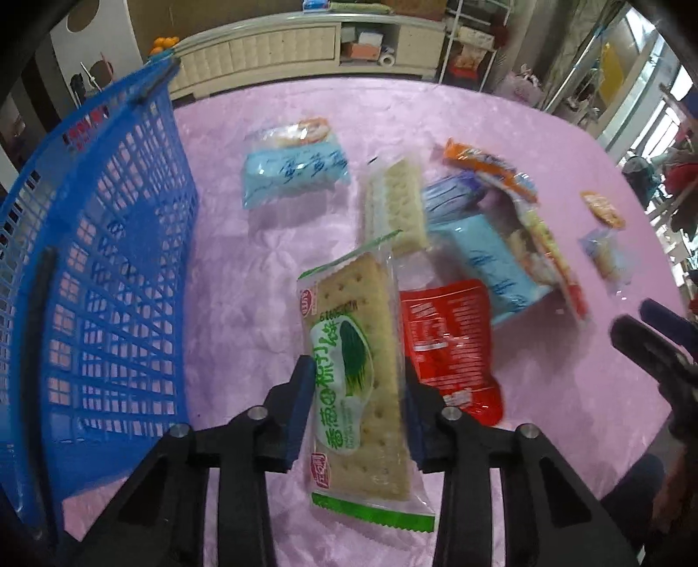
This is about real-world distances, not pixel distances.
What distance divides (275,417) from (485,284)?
12.9 cm

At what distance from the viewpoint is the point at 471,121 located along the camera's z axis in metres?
0.272

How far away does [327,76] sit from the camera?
1122 mm

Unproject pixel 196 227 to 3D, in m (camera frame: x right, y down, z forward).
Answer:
(-0.124, -0.052, 0.183)

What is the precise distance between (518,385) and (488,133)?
29.5 cm

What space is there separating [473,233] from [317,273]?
98 millimetres

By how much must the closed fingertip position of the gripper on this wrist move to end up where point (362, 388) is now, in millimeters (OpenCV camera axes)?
(4, 3, -30)

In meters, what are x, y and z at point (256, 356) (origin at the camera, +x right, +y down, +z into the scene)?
(-0.057, 0.038, 0.148)

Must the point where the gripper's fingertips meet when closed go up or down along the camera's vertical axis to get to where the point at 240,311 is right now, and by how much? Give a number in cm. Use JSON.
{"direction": "up", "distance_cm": 2.3}

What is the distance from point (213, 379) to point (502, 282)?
181 mm

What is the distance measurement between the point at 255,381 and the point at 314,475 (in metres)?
0.064

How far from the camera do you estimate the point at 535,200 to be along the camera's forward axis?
0.205m

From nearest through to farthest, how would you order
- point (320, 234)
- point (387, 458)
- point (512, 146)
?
1. point (387, 458)
2. point (320, 234)
3. point (512, 146)

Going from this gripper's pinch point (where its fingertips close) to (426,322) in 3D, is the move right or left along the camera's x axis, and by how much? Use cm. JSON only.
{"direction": "right", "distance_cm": 4.3}

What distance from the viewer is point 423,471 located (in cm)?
6.3

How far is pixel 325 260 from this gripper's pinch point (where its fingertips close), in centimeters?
7.4

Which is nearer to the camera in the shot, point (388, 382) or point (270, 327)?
point (388, 382)

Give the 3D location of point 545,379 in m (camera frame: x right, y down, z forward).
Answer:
(0.139, 0.063, 0.149)

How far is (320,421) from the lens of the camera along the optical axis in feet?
0.366

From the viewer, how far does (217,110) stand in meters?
0.261

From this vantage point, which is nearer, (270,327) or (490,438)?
(490,438)

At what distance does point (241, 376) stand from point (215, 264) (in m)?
0.081

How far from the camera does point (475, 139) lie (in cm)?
25.3

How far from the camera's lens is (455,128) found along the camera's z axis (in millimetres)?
259

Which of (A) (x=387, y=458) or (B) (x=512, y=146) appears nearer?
(A) (x=387, y=458)

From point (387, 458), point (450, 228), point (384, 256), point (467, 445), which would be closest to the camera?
point (467, 445)

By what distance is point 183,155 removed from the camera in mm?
151
